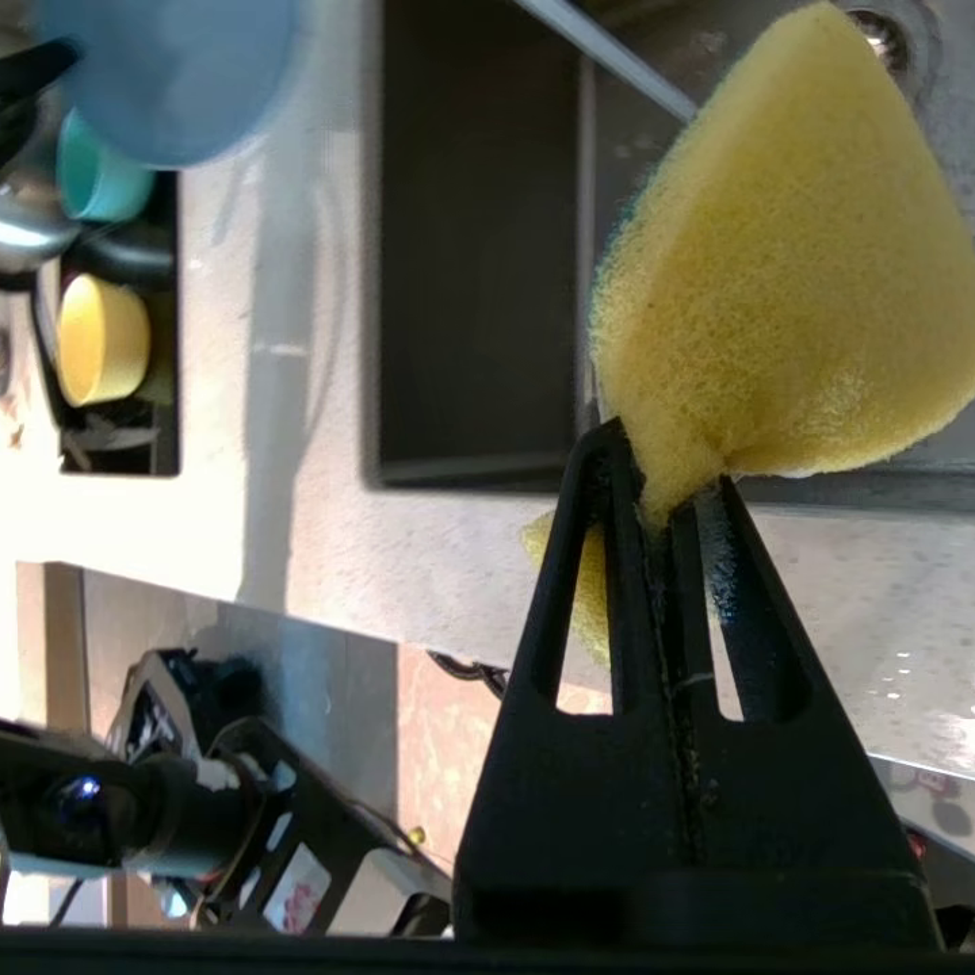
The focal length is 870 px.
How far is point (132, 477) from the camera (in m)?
0.899
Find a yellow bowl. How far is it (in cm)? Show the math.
Pixel: (104, 322)
Edge pixels: (103, 282), (103, 401)
Span in pixels = 401 - 282 = 119 px
Real span ≈ 11.6 cm
Depth = focal length * real span / span in pixels = 870 * 11.6 / 119 = 84.8 cm
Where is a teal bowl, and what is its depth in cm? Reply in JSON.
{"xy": [104, 180], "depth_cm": 78.6}
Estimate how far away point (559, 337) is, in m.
0.715
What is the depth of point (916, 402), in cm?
12.2
